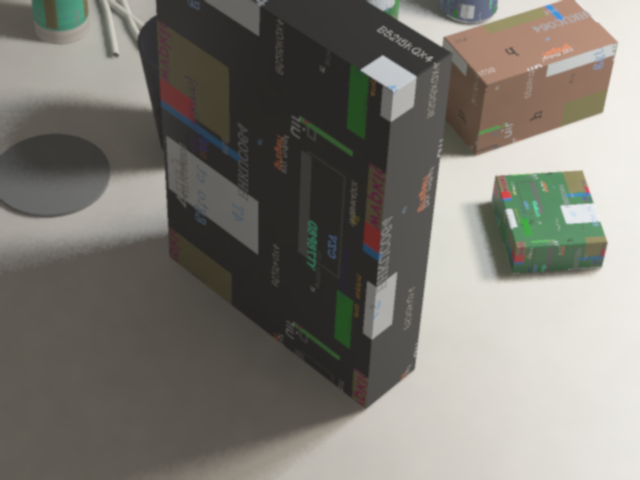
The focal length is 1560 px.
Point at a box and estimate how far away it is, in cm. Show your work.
Location: (548, 222)
Endpoints: (498, 225), (599, 218)
Span in the image = sqrt((599 - 498)**2 + (225 - 218)**2) = 101 px
True span ~ 7.8 cm
Depth = focal length * true span / span in the image = 1560 * 7.8 / 101 = 120.5 cm
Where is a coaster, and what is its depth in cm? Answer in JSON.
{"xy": [52, 175], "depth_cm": 124.6}
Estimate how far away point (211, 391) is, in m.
1.104
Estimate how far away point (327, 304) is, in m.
1.060
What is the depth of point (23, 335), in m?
1.134
